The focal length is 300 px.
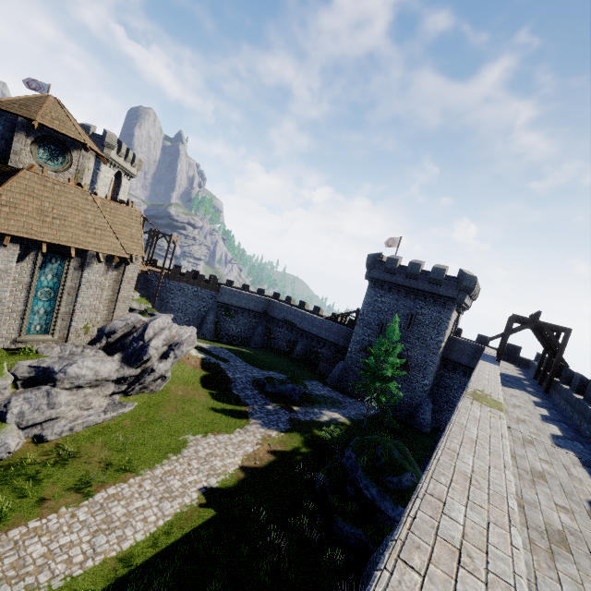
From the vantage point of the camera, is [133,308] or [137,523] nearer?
[137,523]

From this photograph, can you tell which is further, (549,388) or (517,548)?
(549,388)

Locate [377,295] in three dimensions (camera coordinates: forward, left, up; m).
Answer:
(35.69, -9.87, 0.06)

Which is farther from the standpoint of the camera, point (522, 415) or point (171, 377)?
point (171, 377)

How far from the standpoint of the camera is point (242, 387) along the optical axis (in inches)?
1098

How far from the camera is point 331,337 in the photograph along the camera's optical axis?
41.8m

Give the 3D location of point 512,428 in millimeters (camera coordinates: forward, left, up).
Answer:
(9789, -7174, -4390)

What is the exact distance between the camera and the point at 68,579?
9.95m

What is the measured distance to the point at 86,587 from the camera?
9.74m

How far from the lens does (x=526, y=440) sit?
9000 mm

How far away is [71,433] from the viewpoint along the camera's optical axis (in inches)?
604

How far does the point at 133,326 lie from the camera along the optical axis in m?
19.4

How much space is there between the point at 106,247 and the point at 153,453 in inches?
476

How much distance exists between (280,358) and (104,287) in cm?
2670

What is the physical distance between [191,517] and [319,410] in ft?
53.6

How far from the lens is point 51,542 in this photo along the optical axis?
10.9m

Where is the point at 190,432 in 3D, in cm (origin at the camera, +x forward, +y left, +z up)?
(1936, 687, -898)

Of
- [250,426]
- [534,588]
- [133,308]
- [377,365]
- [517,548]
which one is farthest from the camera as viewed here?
[133,308]

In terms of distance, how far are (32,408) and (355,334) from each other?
3022cm

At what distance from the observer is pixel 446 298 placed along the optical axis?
31109 mm

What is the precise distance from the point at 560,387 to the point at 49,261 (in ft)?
94.9

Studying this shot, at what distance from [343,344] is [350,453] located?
22.4m

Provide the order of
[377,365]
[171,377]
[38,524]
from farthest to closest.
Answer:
[377,365] → [171,377] → [38,524]
